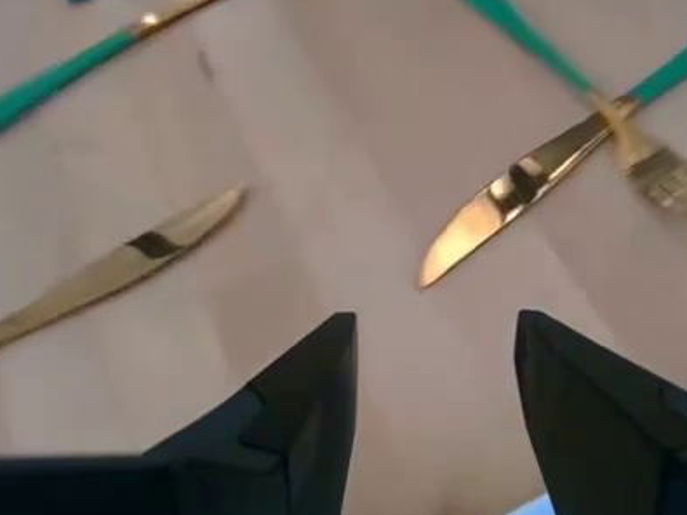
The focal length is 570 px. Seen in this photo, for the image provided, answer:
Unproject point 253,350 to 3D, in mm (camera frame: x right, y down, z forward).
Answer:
(-37, 38, 240)

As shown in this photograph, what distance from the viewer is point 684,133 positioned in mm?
241

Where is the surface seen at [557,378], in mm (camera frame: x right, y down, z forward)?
(33, 19, 85)

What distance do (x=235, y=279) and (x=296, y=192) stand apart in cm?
4.8

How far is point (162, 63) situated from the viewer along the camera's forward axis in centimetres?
31.1

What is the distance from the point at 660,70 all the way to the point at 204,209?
22.4 centimetres

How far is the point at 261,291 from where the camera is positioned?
0.817 feet

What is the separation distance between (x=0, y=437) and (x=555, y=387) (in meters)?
0.243

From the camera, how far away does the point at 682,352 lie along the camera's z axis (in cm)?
20.7

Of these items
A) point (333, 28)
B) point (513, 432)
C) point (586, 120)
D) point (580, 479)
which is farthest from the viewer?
point (333, 28)

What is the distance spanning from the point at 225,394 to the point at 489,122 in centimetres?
16.8

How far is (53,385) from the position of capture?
25.1 cm

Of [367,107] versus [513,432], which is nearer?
[513,432]

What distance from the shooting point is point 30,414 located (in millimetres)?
248

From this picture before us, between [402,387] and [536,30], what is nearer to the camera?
[402,387]

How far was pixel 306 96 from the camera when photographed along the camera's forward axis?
11.22 inches

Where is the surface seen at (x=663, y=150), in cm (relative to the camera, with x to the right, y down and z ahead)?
(14.2, -4.7, 23.8)

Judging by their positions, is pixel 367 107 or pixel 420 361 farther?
pixel 367 107

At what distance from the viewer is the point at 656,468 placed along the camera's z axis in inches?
2.37

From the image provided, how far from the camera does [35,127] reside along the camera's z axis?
0.309m

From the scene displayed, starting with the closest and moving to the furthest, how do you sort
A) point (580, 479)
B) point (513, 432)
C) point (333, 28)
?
point (580, 479) < point (513, 432) < point (333, 28)

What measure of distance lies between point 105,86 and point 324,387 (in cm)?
29.0

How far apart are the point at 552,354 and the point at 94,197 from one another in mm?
254
